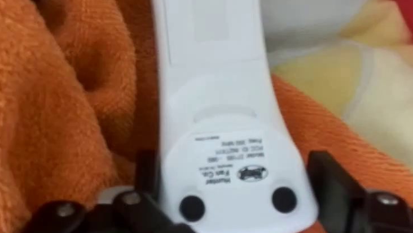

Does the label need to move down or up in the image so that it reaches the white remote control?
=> down
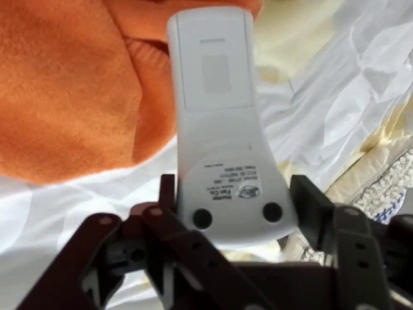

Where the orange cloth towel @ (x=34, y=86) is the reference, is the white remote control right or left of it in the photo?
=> right
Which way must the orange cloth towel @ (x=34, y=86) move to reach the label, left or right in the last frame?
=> right
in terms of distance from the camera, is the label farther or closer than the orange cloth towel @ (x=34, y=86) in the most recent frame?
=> closer
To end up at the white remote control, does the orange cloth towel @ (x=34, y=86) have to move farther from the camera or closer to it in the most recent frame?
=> closer
